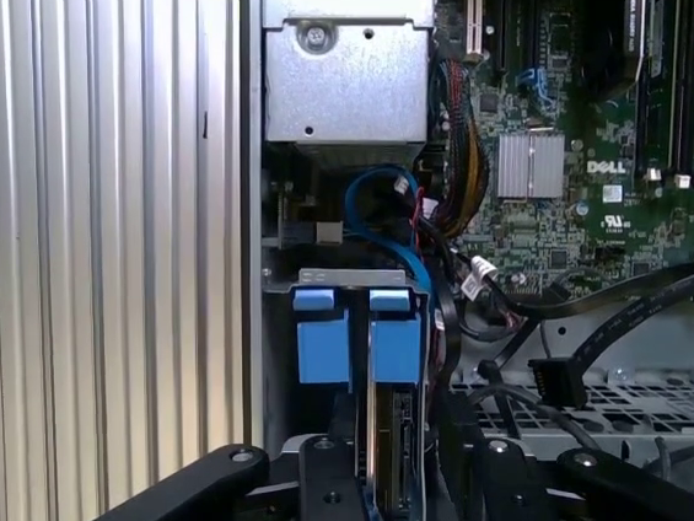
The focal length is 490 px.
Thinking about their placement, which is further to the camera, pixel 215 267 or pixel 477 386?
pixel 215 267

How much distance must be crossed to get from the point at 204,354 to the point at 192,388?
0.028m

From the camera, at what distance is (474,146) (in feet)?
0.827

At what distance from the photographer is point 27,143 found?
14.03 inches

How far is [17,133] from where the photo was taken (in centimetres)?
35.6

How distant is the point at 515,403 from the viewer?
0.304 m

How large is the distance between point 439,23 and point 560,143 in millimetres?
113

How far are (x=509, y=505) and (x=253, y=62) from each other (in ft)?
0.544

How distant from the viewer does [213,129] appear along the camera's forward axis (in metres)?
0.355

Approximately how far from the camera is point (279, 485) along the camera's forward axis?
0.343ft

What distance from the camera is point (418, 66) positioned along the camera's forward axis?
18.5cm

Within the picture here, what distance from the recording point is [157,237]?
0.359 meters

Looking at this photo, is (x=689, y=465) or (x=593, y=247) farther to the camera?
(x=593, y=247)

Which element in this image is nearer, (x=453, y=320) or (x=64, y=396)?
(x=453, y=320)

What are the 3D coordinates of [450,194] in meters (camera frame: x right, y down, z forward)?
(0.058, -0.037, 0.269)

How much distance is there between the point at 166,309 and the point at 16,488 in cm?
18.1

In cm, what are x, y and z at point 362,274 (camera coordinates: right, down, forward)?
(0.7, 0.6, 20.0)
